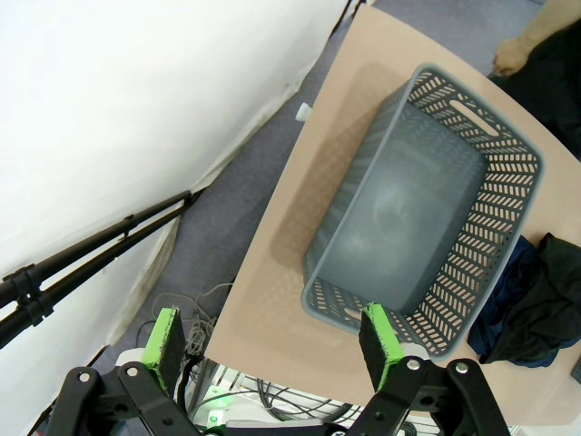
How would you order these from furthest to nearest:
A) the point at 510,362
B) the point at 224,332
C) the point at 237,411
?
the point at 237,411
the point at 510,362
the point at 224,332

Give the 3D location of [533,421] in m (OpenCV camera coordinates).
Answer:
(0.644, 0.533, 0.571)

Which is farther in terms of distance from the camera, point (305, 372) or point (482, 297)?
point (305, 372)

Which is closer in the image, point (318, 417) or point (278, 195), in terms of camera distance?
point (278, 195)

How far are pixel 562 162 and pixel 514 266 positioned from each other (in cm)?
23.0

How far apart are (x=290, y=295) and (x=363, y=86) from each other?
317 mm

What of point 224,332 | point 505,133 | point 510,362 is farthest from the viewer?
point 510,362

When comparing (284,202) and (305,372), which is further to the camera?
(305,372)

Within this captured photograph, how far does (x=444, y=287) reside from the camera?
445mm

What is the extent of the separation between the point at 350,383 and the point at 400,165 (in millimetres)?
364

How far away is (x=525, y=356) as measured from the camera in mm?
494

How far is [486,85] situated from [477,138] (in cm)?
11.2

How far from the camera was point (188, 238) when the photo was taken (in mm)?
1260

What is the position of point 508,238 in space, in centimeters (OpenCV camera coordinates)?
(28.2, 2.4, 36.0)

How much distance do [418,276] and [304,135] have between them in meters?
0.271

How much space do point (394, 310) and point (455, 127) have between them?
29.1cm

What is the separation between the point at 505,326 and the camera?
462 mm

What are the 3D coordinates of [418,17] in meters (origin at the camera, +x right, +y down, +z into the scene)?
(0.600, -0.943, 1.250)

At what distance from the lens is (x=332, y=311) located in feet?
1.211

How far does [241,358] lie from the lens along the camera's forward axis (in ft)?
1.594

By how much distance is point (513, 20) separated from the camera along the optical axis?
1250mm

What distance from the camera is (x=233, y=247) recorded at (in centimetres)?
127.4

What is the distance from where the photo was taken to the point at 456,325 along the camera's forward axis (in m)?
0.385
